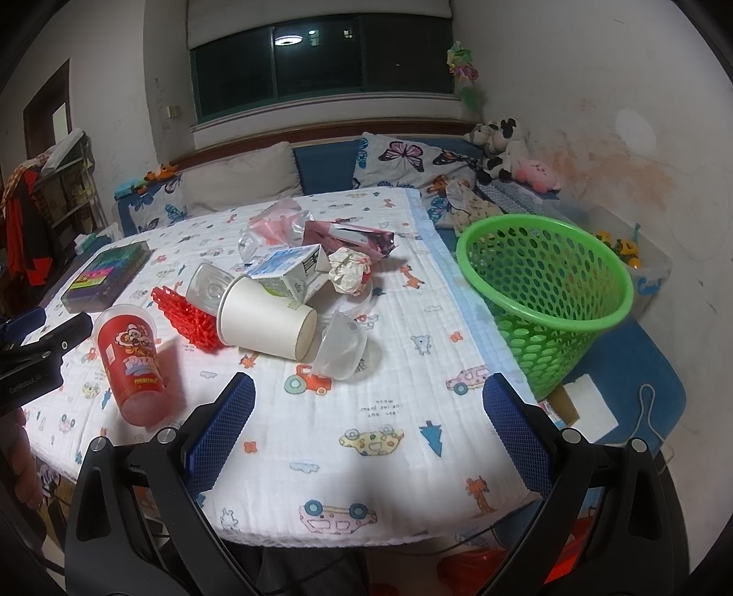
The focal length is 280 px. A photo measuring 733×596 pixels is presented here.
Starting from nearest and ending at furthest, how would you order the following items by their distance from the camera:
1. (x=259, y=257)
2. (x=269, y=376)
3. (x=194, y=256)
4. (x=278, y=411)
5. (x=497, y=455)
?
1. (x=497, y=455)
2. (x=278, y=411)
3. (x=269, y=376)
4. (x=259, y=257)
5. (x=194, y=256)

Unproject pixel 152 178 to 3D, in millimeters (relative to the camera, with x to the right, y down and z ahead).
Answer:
(-1264, -688, 1183)

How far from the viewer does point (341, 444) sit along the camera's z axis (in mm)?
200

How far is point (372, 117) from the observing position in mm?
1753

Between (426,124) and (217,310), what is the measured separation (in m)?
1.666

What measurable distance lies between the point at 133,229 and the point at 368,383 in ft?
5.770

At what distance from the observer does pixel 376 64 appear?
1.593 m

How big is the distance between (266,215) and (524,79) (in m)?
1.447

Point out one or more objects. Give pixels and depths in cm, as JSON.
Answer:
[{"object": "green basket", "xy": [545, 293], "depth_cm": 46.8}, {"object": "paper cup", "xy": [266, 318], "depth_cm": 24.4}]

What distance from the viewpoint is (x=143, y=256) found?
1.588 ft

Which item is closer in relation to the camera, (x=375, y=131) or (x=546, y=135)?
(x=546, y=135)

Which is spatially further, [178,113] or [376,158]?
[178,113]

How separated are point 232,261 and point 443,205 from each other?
96.3 cm

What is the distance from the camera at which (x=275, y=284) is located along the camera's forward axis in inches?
11.04

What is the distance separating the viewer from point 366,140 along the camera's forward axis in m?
1.208

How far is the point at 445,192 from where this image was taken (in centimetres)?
117.5

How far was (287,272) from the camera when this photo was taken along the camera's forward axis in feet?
0.883

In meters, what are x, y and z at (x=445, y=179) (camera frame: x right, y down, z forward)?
(0.362, -0.546, 1.210)
